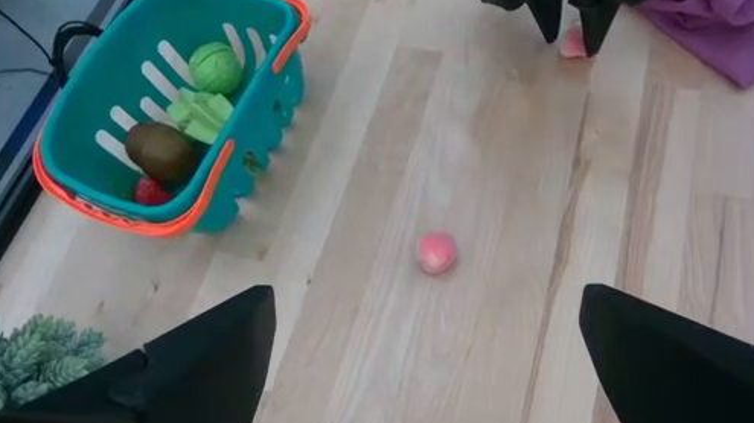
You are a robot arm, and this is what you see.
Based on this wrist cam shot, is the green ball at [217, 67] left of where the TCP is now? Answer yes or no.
Yes.
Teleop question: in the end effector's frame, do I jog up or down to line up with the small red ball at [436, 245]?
Down.
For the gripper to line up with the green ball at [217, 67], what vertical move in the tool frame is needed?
Up 37 millimetres.
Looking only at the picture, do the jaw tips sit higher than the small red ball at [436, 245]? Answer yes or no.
No.
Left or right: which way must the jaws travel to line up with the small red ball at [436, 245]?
Right.
